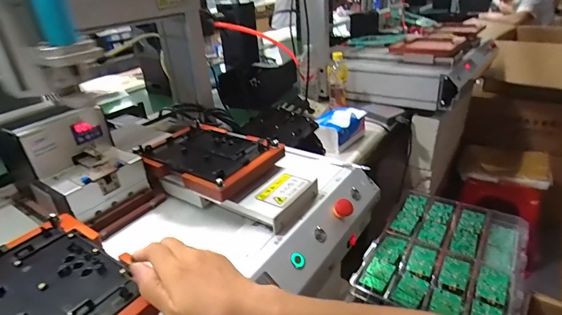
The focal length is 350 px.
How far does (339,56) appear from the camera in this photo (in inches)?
42.58

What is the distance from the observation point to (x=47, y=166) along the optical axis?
508 millimetres

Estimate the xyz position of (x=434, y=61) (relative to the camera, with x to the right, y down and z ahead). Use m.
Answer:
(0.470, -0.295, 1.066)

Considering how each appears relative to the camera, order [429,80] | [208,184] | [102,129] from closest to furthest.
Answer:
1. [208,184]
2. [102,129]
3. [429,80]

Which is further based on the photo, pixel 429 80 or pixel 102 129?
pixel 429 80

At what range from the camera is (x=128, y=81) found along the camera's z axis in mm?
1729

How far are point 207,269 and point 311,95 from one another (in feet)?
3.357

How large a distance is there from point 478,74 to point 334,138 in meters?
0.813

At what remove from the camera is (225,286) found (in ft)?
1.017

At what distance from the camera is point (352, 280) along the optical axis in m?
0.876

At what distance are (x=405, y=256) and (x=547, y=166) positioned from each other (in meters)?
0.742

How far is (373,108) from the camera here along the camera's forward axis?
3.896ft

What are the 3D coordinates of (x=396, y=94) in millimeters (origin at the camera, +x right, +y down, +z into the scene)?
(371, -204, 1119)

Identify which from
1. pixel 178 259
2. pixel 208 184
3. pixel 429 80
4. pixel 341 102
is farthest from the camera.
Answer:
pixel 341 102

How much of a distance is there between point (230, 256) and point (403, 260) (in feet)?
1.981

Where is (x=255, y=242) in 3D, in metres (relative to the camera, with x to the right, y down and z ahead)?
(-0.036, 0.120, 0.488)

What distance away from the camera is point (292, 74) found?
58.90 inches

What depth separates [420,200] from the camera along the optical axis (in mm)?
1115

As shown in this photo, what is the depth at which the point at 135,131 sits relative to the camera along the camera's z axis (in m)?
0.791

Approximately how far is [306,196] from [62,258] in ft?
1.065

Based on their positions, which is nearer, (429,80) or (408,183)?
(429,80)

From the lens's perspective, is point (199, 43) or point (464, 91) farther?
point (464, 91)

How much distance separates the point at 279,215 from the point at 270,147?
0.136 meters
